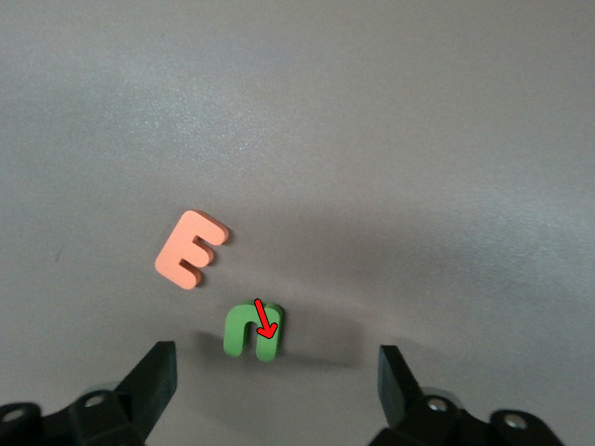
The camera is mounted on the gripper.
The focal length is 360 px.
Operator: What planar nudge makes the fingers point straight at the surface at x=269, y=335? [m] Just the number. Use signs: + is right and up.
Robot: -0.003, 0.016
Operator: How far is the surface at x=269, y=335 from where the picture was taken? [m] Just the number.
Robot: 0.156
